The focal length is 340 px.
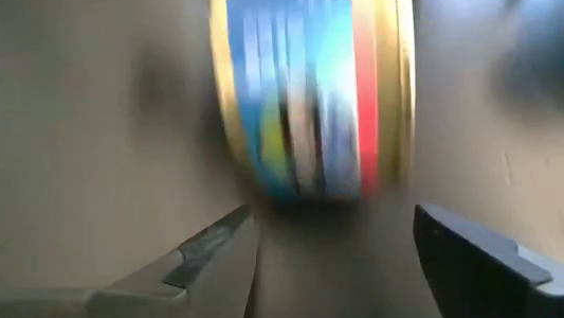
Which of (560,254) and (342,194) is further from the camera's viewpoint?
(560,254)

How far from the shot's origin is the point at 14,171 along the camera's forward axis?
0.445 feet

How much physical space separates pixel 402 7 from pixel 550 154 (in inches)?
4.73

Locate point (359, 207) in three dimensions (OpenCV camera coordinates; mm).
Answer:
(31, 19, 134)

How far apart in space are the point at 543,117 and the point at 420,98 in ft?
0.206

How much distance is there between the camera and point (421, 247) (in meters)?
0.097

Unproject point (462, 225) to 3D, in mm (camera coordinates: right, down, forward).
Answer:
(46, 17, 84)

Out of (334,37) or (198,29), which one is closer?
(334,37)

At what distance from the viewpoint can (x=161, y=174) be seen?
0.137m

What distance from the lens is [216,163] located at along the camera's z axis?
0.140 metres

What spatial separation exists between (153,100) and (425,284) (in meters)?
0.132

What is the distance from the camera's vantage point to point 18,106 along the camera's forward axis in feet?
0.487

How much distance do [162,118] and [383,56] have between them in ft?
0.328

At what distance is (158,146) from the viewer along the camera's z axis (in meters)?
0.143

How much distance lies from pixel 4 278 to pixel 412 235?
14.1 centimetres

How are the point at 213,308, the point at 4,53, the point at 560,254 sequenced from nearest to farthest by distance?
the point at 213,308, the point at 560,254, the point at 4,53

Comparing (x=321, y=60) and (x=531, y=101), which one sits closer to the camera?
(x=321, y=60)

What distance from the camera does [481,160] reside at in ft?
0.480

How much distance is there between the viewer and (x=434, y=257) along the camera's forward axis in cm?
8.9

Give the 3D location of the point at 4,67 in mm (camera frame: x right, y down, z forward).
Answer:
(-119, -39, 157)

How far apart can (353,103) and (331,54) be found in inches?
0.51

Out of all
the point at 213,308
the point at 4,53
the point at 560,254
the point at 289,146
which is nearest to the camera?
the point at 213,308

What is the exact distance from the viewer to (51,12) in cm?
17.3
